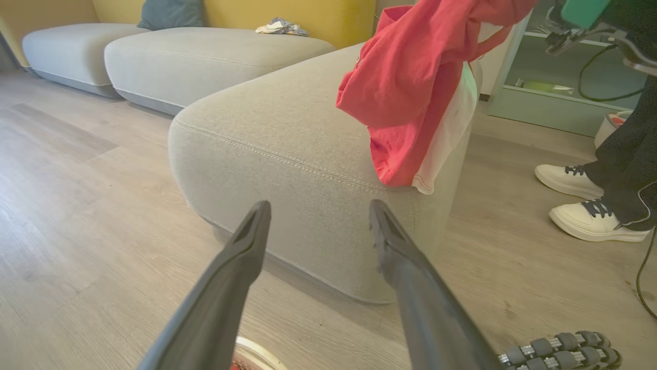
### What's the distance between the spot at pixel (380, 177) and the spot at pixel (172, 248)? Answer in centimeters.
60.8 centimetres.

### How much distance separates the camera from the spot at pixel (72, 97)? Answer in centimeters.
151.5 centimetres.

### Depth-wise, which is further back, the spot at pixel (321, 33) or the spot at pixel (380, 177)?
The spot at pixel (321, 33).

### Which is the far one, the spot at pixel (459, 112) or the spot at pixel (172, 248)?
The spot at pixel (172, 248).

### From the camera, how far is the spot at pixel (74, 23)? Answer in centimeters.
184.4 centimetres.

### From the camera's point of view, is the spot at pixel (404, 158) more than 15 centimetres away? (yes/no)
Yes.

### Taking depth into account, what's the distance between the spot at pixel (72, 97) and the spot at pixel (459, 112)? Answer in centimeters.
219.3 centimetres.

